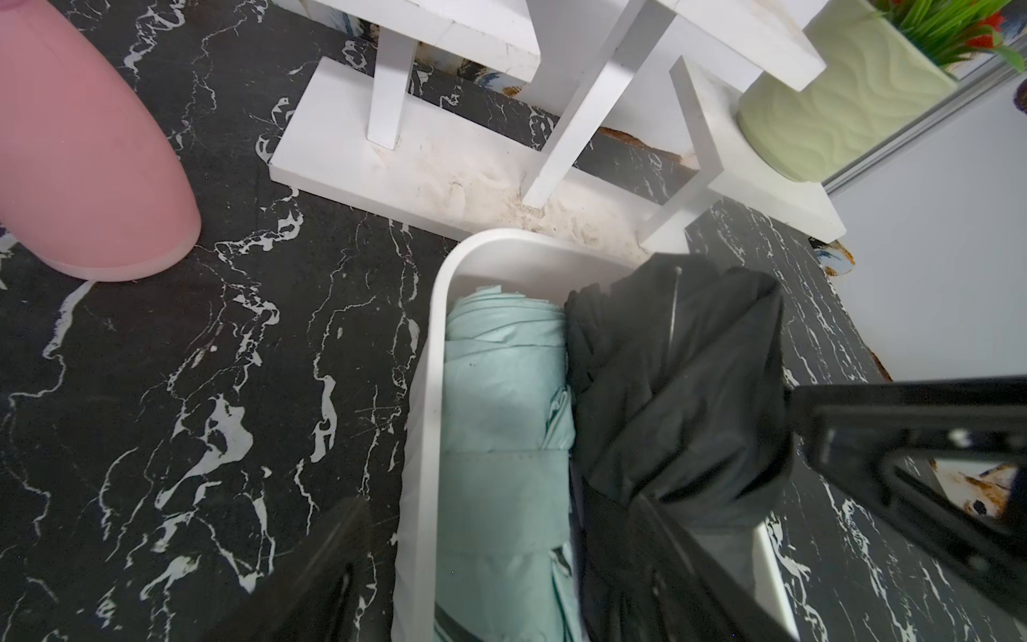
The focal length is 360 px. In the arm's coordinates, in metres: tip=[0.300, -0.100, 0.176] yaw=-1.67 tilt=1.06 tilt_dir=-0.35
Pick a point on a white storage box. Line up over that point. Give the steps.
White storage box: at (539, 266)
Going straight down, the gripper lands at: (396, 529)
Gap right in the image ≈ 0.040 m
Gap up in the image ≈ 0.116 m
Image right, in the arm's axes = (cos(yaw), sin(yaw)) = (cos(-1.67), sin(-1.67)) = (-0.099, -0.995)
Image up, in the arm's axes = (-sin(yaw), cos(yaw)) = (0.995, -0.099)
Move = gap right · image right + gap up · image up = 0.040 · (-0.099, -0.995) + 0.116 · (0.995, -0.099) = (0.111, -0.051) m
New position = tip + move = (0.300, -0.100) + (0.111, -0.051) = (0.411, -0.151) m
Length of the move = √(0.111² + (-0.051)²) = 0.122 m
Lined up already (within 0.02 m)? 0.122 ≥ 0.02, so no
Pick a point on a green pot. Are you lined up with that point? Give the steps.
Green pot: at (814, 128)
Going straight down, the gripper lands at: (396, 529)
Gap right in the image ≈ 0.236 m
Gap up in the image ≈ 0.239 m
Image right, in the arm's axes = (cos(yaw), sin(yaw)) = (cos(-1.67), sin(-1.67)) = (-0.099, -0.995)
Image up, in the arm's axes = (-sin(yaw), cos(yaw)) = (0.995, -0.099)
Move = gap right · image right + gap up · image up = 0.236 · (-0.099, -0.995) + 0.239 · (0.995, -0.099) = (0.214, -0.258) m
New position = tip + move = (0.300, -0.100) + (0.214, -0.258) = (0.514, -0.358) m
Length of the move = √(0.214² + (-0.258)²) = 0.335 m
Lined up (within 0.02 m)? 0.335 ≥ 0.02, so no
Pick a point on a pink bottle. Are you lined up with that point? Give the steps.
Pink bottle: at (98, 204)
Going straight down, the gripper lands at: (396, 529)
Gap right in the image ≈ -0.174 m
Gap up in the image ≈ 0.128 m
Image right, in the arm's axes = (cos(yaw), sin(yaw)) = (cos(-1.67), sin(-1.67)) = (-0.099, -0.995)
Image up, in the arm's axes = (-sin(yaw), cos(yaw)) = (0.995, -0.099)
Move = gap right · image right + gap up · image up = -0.174 · (-0.099, -0.995) + 0.128 · (0.995, -0.099) = (0.145, 0.160) m
New position = tip + move = (0.300, -0.100) + (0.145, 0.160) = (0.445, 0.060) m
Length of the move = √(0.145² + 0.160²) = 0.216 m
Lined up (within 0.02 m)? 0.216 ≥ 0.02, so no
